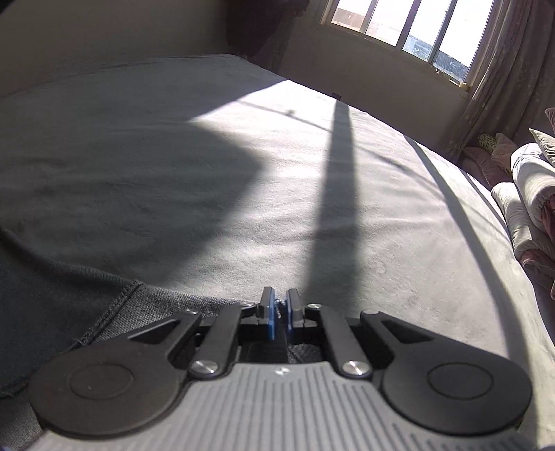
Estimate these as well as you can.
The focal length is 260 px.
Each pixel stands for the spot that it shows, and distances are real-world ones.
Can you estimate how far the spot at pixel <207, 184> is from the spot at pixel <159, 248>?
=> 11.7 cm
Between the spot at pixel <159, 248> and the spot at pixel <413, 204>, what's closest to the camera?
=> the spot at pixel <159, 248>
Report the depth value at the spot at pixel <495, 192>.
=> 83.7 cm
Tell me the distance from the camera to the spot at pixel <423, 326>.
=> 23.1 cm
Is the spot at pixel <382, 142> nearer to the camera than the spot at pixel <207, 184>, or the other way round?
=> the spot at pixel <207, 184>
